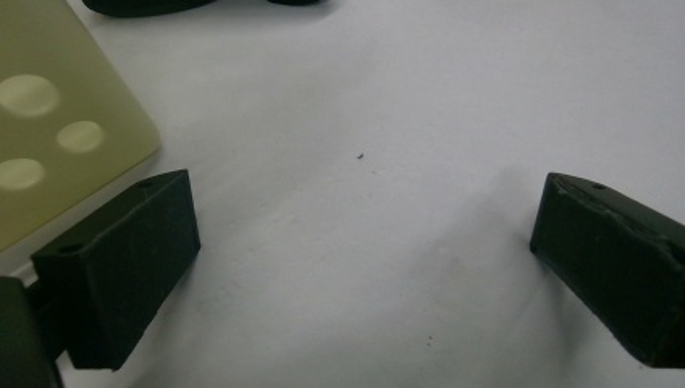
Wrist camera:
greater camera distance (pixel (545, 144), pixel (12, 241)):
Pixel (545, 144).
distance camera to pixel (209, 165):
106 mm.
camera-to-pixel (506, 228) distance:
99 mm.
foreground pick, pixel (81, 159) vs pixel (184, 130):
Pixel (81, 159).
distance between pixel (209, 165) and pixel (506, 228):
89 mm.
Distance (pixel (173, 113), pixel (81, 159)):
33 mm.
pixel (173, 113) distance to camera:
113 mm.
